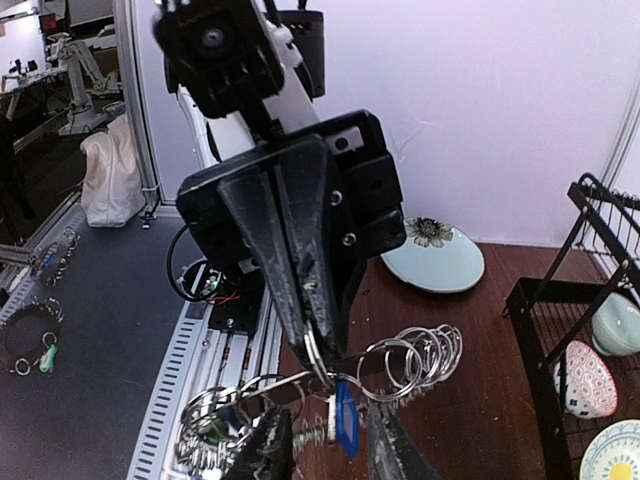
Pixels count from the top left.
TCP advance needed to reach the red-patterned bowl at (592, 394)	5.4 inches.
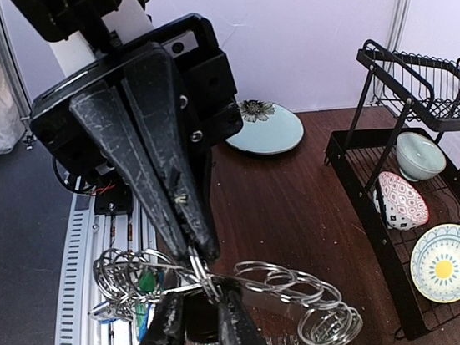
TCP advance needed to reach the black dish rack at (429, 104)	7.6 inches.
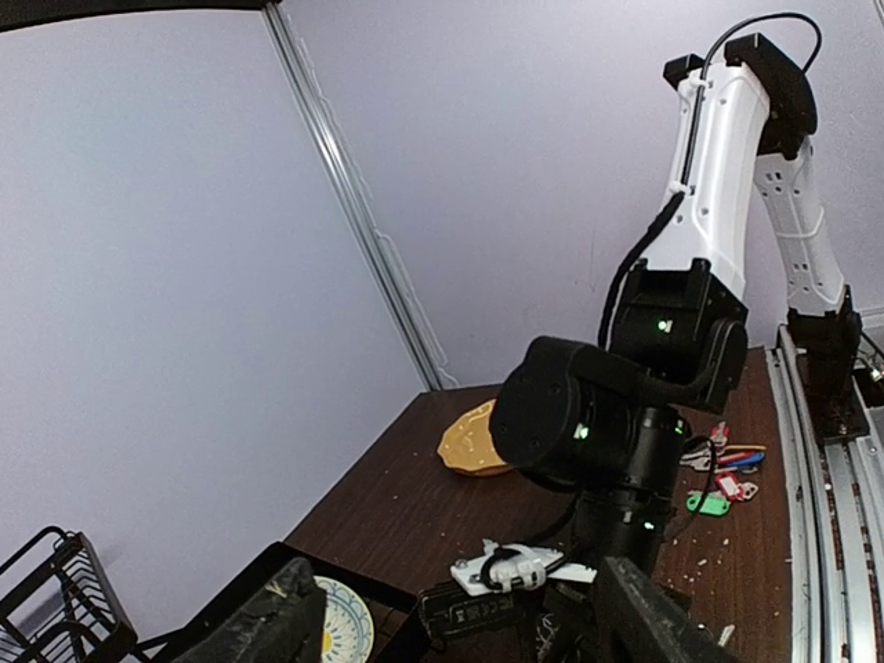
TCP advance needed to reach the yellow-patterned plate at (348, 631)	7.2 inches.
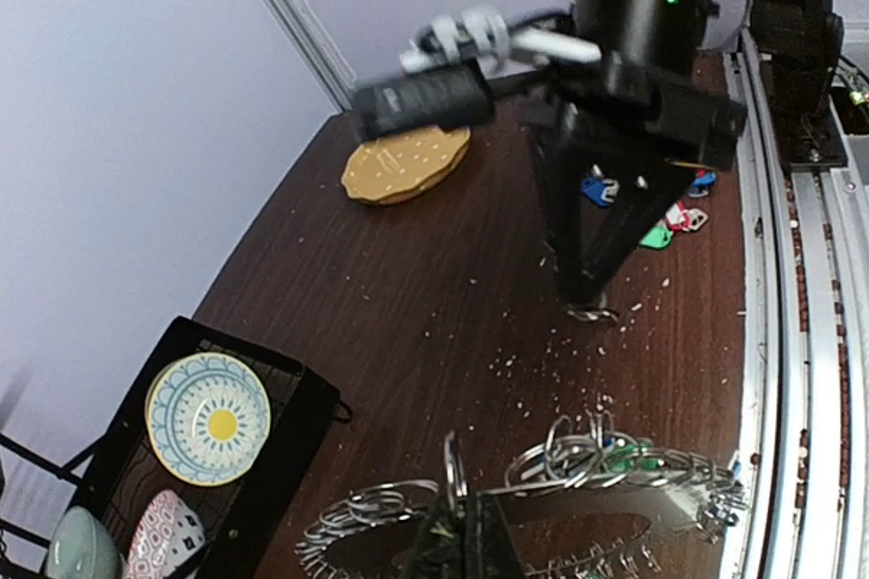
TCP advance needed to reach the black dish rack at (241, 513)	5.6 inches.
